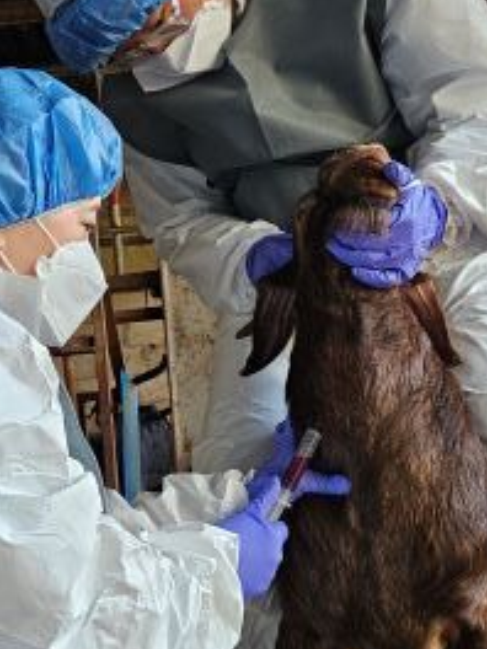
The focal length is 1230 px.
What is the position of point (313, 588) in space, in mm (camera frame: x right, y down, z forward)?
(134, 506, 2333)

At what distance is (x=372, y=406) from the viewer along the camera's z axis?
2327 mm

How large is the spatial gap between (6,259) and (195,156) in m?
1.08

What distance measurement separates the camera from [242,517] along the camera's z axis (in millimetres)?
2079

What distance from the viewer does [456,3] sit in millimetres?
2596

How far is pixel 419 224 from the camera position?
2.28 meters

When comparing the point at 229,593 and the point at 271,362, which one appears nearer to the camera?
the point at 229,593

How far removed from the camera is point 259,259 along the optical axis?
2.56 metres

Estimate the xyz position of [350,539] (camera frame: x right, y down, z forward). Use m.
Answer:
(0.20, 0.41, 2.30)

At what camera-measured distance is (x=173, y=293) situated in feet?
14.1

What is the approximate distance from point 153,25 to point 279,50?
28 cm

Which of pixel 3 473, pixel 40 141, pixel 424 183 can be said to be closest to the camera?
pixel 3 473

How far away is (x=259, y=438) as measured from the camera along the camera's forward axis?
271 centimetres

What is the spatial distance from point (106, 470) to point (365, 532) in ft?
6.50

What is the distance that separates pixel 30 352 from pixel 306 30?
4.38 feet

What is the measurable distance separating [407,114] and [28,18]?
7665 mm

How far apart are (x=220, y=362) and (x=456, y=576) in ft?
2.82

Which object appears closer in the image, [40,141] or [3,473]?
[3,473]

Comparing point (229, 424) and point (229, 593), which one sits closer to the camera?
point (229, 593)

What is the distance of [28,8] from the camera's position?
31.8 feet

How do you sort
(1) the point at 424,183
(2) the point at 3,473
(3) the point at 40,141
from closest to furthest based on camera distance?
(2) the point at 3,473 < (3) the point at 40,141 < (1) the point at 424,183

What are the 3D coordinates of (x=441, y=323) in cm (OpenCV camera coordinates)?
(38, 0, 241)

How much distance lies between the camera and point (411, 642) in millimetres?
2283
